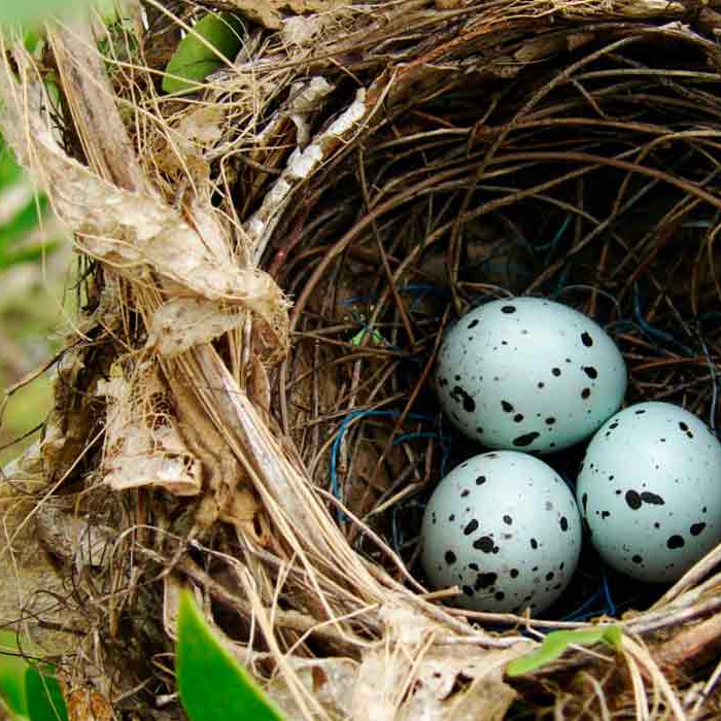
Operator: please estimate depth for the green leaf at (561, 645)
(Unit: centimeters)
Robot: About 15.8 centimeters.
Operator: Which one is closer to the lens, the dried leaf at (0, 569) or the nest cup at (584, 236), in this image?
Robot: The dried leaf.
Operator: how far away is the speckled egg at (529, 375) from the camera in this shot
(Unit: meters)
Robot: About 0.224 meters.
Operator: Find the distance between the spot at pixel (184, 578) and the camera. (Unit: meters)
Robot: About 0.180 meters.
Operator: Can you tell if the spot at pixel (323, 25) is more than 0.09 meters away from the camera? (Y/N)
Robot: Y.
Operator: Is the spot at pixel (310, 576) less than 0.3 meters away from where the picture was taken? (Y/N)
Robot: Y.
